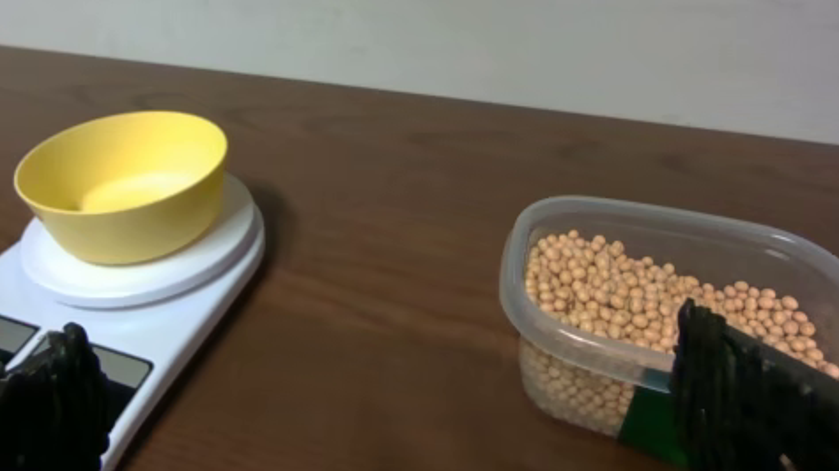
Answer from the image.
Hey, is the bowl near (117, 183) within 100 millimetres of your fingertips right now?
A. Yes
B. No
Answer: B.
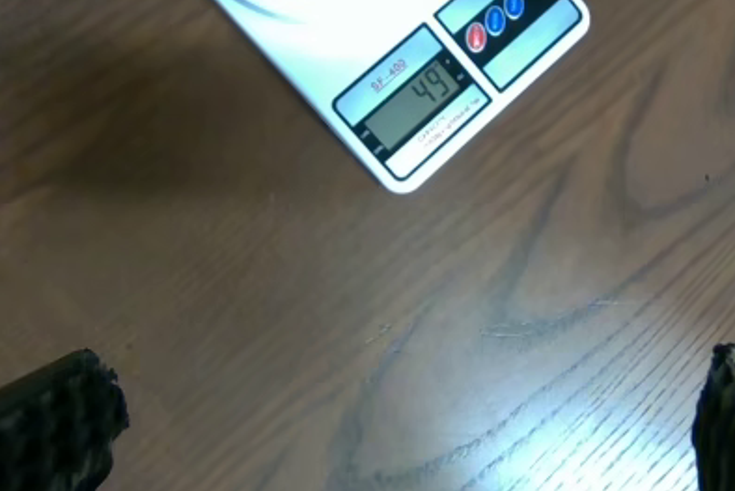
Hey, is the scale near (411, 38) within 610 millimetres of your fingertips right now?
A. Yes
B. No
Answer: A.
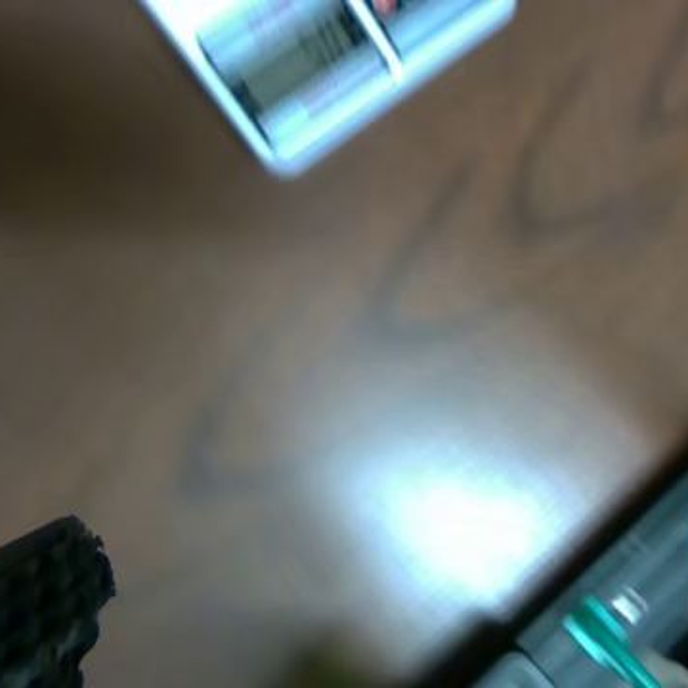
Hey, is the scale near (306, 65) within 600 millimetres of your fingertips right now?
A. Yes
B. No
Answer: A.
